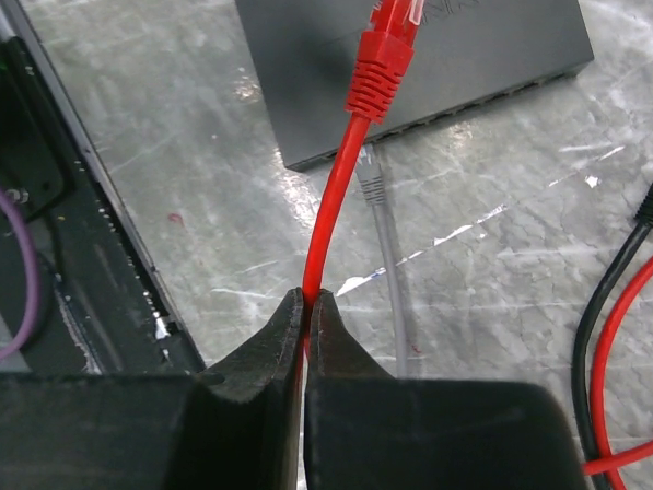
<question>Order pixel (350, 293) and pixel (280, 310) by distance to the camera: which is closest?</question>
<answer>Pixel (280, 310)</answer>
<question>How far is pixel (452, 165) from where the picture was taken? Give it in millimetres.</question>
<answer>239 millimetres</answer>
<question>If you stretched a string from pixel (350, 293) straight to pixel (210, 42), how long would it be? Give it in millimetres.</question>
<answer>179 millimetres</answer>
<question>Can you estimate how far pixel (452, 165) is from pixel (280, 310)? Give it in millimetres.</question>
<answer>157 millimetres</answer>
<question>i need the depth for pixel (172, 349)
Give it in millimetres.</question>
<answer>289 millimetres</answer>
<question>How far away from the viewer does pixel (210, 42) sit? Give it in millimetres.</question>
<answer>268 millimetres</answer>
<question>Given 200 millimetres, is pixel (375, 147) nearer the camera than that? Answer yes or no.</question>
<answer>No</answer>
